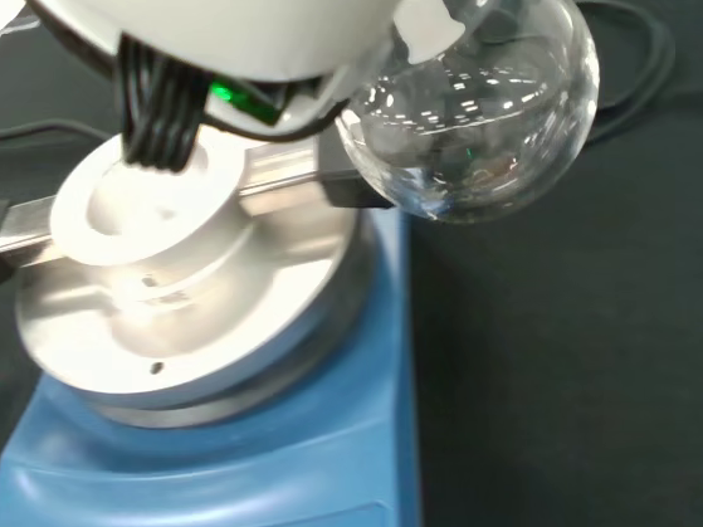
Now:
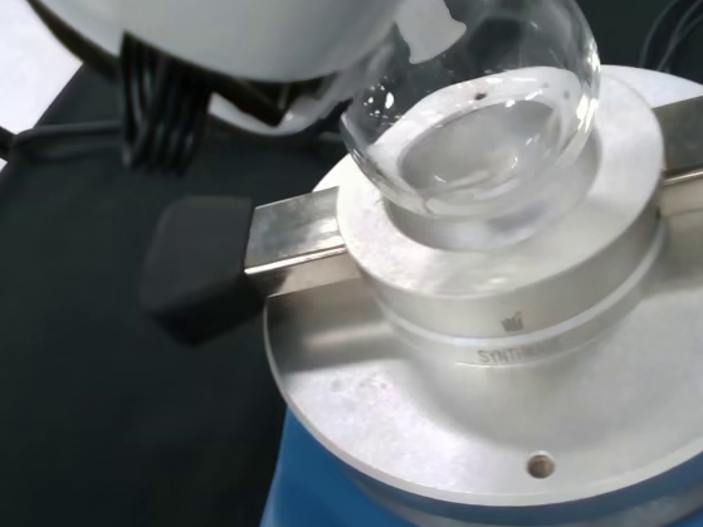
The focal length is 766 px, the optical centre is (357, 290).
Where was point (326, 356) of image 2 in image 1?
[53, 308]
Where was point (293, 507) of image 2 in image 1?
[39, 414]
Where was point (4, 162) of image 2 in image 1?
out of view
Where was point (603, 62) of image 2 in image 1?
hidden
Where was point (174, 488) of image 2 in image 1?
out of view
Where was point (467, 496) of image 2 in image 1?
[112, 388]
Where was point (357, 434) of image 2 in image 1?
[59, 356]
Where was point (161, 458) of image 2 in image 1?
out of view
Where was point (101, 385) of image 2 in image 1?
out of view
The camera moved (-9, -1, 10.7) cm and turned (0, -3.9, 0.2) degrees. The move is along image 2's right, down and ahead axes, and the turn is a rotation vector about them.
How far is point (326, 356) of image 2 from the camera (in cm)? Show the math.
Same point in image 1: (53, 308)
Lens distortion: small
Without the rotation = (53, 308) rotated by (0, 3.9, -0.2) degrees = (112, 309)
Parallax in x = 112 - 326 = -214 px
Pixels from centre = 112 - 357 = -245 px
Depth = (focal length · move right - pixels from centre · move ahead) / parallax = (766 · (-9) - (-245) · 10.7) / (-214) = (-6894 - (-2621.5)) / (-214) = -4272.5 / (-214) = 20.0 cm
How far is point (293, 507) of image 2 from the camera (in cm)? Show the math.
Same point in image 1: (39, 414)
Lens distortion: small
Without the rotation = (39, 414) rotated by (0, 3.9, -0.2) degrees = (99, 412)
Parallax in x = 99 - 293 = -194 px
Pixels from centre = 99 - 357 = -258 px
Depth = (focal length · move right - pixels from centre · move ahead) / parallax = (766 · (-9) - (-258) · 10.7) / (-194) = (-6894 - (-2760.6)) / (-194) = -4133.4 / (-194) = 21.3 cm
